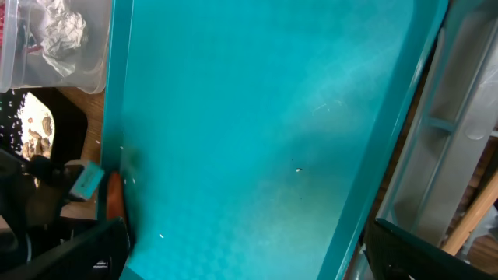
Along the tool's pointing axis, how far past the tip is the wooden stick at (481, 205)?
3.3 cm in the pointing direction.
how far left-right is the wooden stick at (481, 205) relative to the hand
Maybe 12.1 cm to the right.
